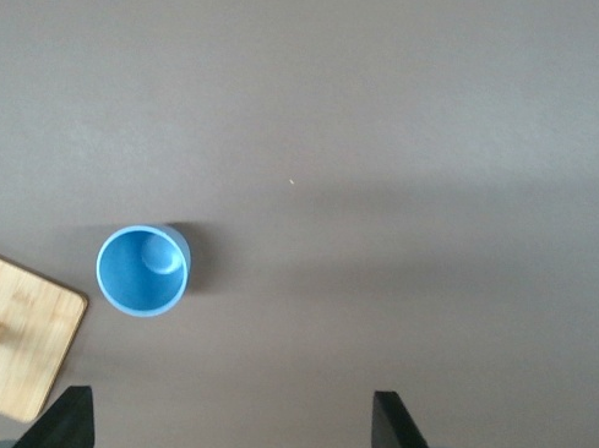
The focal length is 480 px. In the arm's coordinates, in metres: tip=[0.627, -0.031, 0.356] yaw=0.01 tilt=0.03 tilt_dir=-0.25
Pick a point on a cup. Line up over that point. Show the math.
Cup: at (143, 260)
Going straight down, the gripper lands at: (245, 264)
Offset right in the image: about -0.109 m
Offset up in the image: about 0.007 m
Image right, in the arm's axes = (cos(yaw), sin(yaw)) = (cos(0.01), sin(0.01)) = (1.000, 0.010)
Image up, in the arm's axes = (-sin(yaw), cos(yaw)) = (-0.010, 1.000)
Move = offset right * image right + offset up * image up = -0.109 * (1.000, 0.010) + 0.007 * (-0.010, 1.000) = (-0.109, 0.006) m
New position = tip + move = (0.627, -0.031) + (-0.109, 0.006) = (0.518, -0.025) m
Length of the move = sqrt((-0.109)^2 + 0.006^2) = 0.109 m
Already lined up (within 0.02 m)? 0.109 >= 0.02, so no
